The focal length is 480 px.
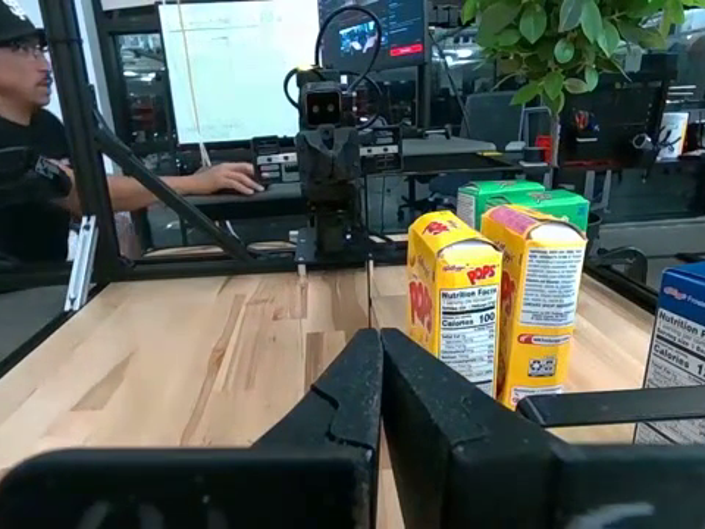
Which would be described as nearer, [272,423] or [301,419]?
[301,419]

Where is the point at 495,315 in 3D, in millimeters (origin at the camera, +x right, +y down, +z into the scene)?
(85, 30, 288)

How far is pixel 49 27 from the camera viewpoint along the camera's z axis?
618 mm

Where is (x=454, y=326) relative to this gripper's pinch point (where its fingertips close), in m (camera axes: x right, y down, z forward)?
(0.052, 0.018, 0.178)

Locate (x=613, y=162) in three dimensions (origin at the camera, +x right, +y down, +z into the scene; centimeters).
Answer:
(138.4, -54.2, 256.3)

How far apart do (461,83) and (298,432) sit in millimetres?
4002

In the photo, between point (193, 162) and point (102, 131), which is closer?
point (102, 131)

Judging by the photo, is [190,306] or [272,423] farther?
[190,306]

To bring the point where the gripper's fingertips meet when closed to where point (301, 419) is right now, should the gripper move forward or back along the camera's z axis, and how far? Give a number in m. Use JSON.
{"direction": "back", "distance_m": 0.044}

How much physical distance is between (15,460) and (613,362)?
484 millimetres

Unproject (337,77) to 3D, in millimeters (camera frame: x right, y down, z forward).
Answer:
(-20, -242, 619)

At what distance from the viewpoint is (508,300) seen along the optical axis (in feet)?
1.002

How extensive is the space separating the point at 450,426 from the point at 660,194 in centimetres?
551.2

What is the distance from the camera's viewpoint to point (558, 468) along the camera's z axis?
0.118ft

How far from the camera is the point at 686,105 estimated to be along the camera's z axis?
2929mm

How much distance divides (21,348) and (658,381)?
619 millimetres

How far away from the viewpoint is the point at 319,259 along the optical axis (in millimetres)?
759

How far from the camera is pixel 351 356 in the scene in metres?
0.088

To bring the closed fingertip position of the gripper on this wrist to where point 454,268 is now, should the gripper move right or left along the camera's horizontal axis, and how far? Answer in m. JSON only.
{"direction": "right", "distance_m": 0.050}

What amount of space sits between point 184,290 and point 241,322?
0.163m

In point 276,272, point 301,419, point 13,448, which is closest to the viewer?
point 301,419

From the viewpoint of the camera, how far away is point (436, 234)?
29.8 cm

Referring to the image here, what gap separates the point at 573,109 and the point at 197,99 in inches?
99.55

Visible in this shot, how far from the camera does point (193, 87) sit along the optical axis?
3.459 m

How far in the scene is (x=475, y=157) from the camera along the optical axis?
1.162 m

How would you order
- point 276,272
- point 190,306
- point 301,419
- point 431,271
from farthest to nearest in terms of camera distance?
point 276,272
point 190,306
point 431,271
point 301,419

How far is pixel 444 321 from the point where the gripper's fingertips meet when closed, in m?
0.183
